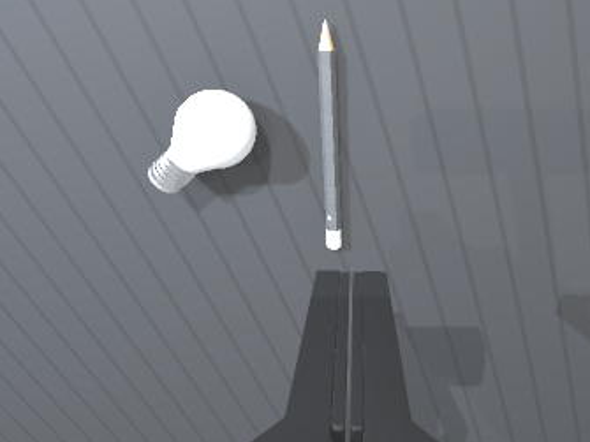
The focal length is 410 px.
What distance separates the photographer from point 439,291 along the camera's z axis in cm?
23.0

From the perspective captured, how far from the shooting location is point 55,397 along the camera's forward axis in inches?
13.09

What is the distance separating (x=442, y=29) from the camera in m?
0.160

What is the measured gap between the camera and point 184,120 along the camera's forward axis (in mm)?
171

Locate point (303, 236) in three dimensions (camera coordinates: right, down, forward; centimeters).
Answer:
(0.6, 0.8, 22.6)

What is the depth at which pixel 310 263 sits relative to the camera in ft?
0.770

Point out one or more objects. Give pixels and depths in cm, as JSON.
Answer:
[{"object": "pencil", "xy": [330, 138], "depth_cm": 18.7}, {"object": "bulb", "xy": [205, 138], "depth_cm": 16.9}]

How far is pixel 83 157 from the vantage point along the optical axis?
0.735 ft

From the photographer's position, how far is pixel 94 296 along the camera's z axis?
0.275m

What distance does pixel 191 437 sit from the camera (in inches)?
13.18
